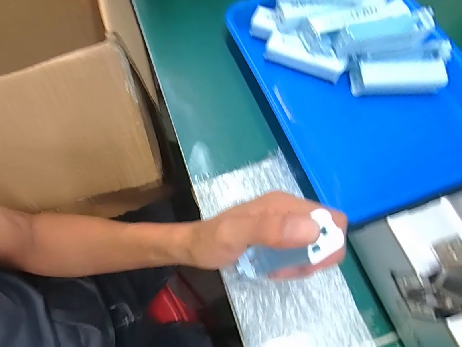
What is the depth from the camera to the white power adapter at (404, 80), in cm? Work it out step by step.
Edges: (349, 79), (447, 74)
Actual size parallel to the image plane ≈ 12.4 cm
Size in pixels = √((447 − 349)² + (79 − 74)²) = 98 px
Focal length ≈ 280 px
Distance = focal length × actual size ÷ size in pixels = 280 × 12.4 ÷ 98 = 35.4 cm
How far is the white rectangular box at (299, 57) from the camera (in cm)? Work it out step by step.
Edges: (266, 41), (346, 70)
Actual size parallel to the image plane ≈ 11.2 cm
Size in pixels = √((346 − 266)² + (70 − 41)²) = 85 px
Distance = focal length × actual size ÷ size in pixels = 280 × 11.2 ÷ 85 = 36.9 cm
